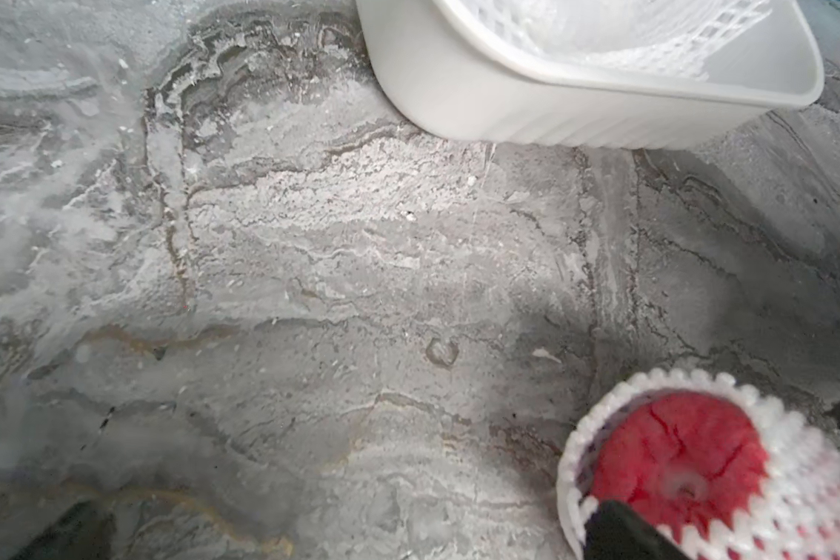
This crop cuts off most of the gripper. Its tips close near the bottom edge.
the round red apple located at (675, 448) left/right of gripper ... Right
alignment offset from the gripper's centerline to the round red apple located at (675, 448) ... Right: 0.10 m; down: 0.03 m
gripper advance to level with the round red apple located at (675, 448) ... 0.05 m
